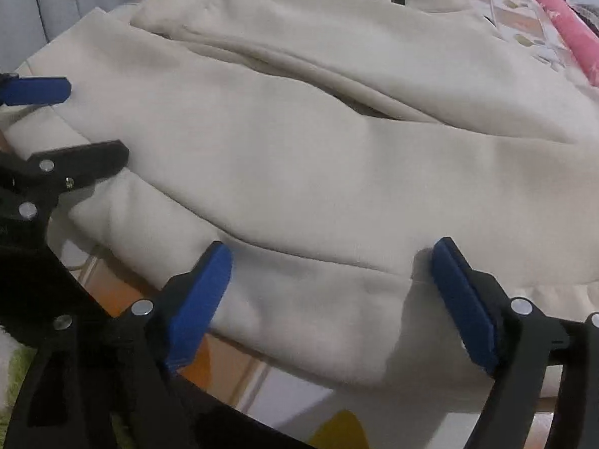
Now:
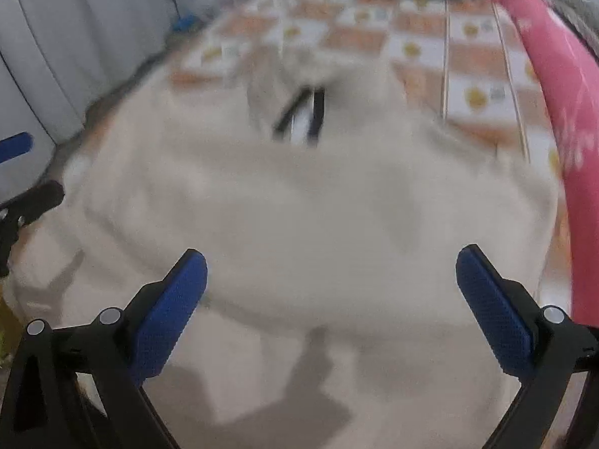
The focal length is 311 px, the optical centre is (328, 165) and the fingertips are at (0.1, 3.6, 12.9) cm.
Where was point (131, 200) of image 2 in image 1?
[202, 11]
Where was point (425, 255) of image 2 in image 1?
[521, 91]
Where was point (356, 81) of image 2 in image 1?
out of view
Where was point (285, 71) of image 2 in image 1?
out of view
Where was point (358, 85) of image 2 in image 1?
out of view
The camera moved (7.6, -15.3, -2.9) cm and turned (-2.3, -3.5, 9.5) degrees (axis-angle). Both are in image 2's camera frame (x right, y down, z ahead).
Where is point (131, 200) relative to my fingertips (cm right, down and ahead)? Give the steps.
In image 1: (202, 11)
Lens distortion: too large to triangulate
Estimated depth ≈ 25.2 cm
Right of the camera ≈ -18.8 cm
Down from the camera ≈ 3.3 cm
From the fingertips = (right, down, depth) − fingertips = (-18.8, 3.3, 25.2) − (0.1, 3.6, 12.9) = (-18.9, -0.3, 12.3) cm
Between the fingers? no
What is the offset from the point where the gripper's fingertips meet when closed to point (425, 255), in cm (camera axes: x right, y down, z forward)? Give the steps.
In image 1: (521, 91)
Lens distortion: too large to triangulate
Estimated depth ≈ 21.3 cm
Right of the camera ≈ 7.1 cm
Down from the camera ≈ 6.6 cm
From the fingertips = (right, down, depth) − fingertips = (7.1, 6.6, 21.3) − (0.1, 3.6, 12.9) = (7.0, 3.0, 8.4) cm
Between the fingers? no
